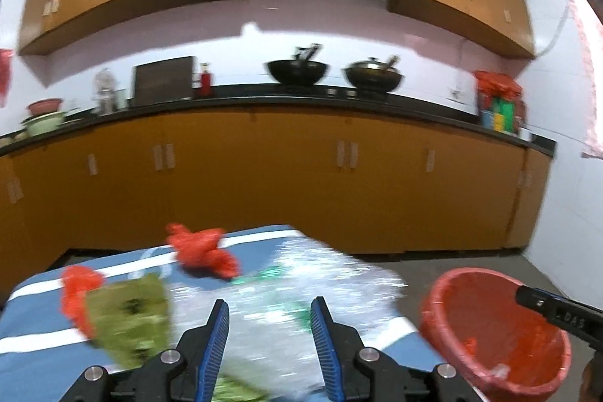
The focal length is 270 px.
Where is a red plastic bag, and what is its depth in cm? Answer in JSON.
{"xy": [203, 250], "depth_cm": 34.7}
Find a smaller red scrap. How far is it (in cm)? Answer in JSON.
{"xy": [76, 291], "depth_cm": 25.1}
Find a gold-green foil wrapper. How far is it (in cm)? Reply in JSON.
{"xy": [130, 321], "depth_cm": 15.8}
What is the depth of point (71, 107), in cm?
136.6
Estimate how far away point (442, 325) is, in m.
0.268
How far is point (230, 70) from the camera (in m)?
1.337
